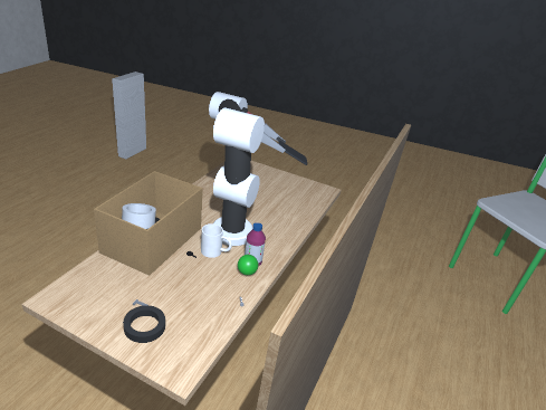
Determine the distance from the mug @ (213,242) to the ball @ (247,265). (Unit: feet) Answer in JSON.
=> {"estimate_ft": 0.5}
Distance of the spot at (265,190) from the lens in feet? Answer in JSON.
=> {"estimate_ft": 6.0}
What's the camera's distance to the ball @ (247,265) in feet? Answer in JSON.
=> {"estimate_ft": 4.3}
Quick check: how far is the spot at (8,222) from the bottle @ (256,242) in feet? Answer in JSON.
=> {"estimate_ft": 6.0}
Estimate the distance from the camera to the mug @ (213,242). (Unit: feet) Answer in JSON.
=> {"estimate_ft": 4.5}
